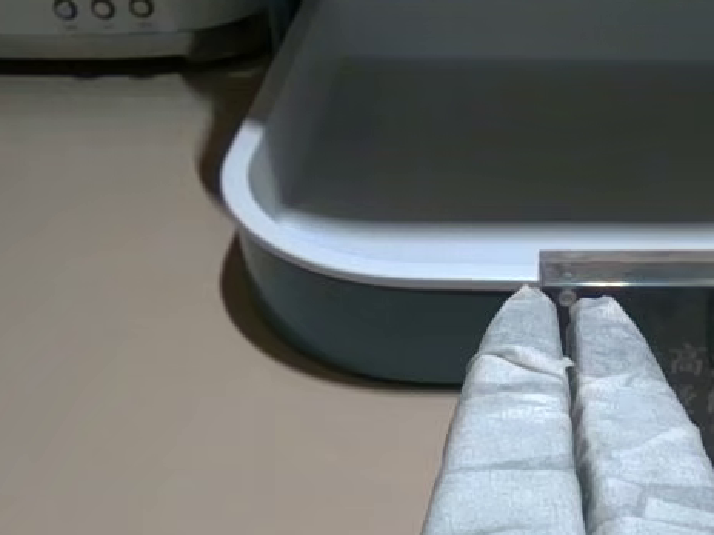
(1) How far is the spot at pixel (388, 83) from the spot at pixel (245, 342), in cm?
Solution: Best guess: 24.3 cm.
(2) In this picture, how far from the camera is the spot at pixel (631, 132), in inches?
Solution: 21.5 in from the camera.
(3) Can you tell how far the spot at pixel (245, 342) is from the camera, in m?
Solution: Estimated at 0.423 m.
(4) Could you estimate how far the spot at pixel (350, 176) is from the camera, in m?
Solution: It's 0.526 m away.
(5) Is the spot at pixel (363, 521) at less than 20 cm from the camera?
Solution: No.
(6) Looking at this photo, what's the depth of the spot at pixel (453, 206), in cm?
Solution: 49.7 cm, roughly.
